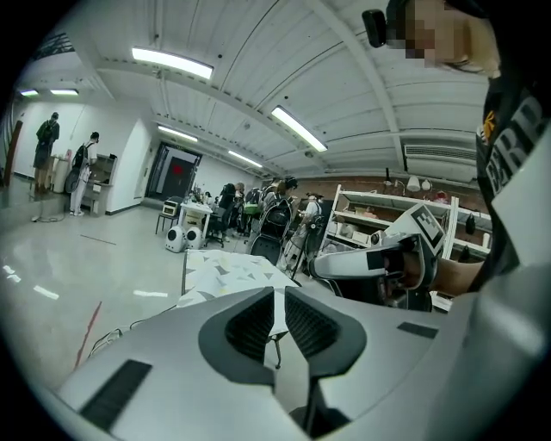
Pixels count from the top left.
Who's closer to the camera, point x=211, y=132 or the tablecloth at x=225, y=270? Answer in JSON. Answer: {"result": "tablecloth at x=225, y=270"}
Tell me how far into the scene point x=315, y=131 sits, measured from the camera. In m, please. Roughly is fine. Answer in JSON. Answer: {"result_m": 2.3}
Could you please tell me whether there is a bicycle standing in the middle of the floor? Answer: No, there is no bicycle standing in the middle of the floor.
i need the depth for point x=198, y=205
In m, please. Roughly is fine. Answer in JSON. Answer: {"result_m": 2.8}
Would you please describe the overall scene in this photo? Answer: This is a wide, fisheye view of a large indoor workspace with white walls and a shiny pale floor. Several people are standing around the room, and there are white shelves holding various items on the right. A gripper with dark, ribbed fingers fills the foreground, and someone in a dark top is close by on the right.
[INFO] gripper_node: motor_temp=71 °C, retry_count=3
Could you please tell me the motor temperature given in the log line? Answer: The motor temperature in the log line is 71 °C.
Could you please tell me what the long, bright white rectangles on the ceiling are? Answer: They are ceiling lights.
